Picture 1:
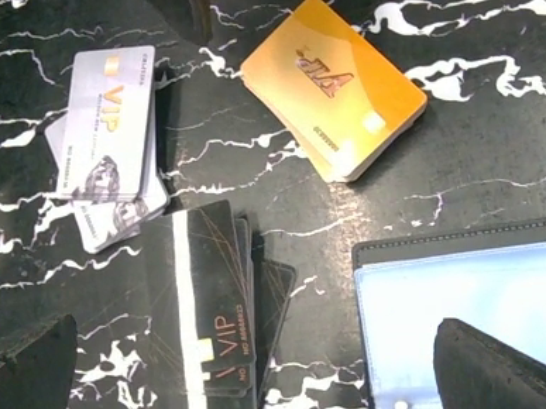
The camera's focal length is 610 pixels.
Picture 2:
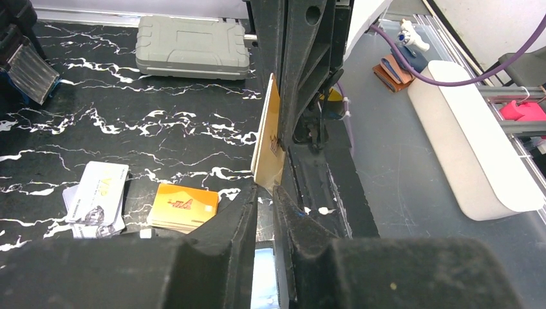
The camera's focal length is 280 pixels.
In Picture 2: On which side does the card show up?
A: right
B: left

B

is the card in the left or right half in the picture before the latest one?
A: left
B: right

A

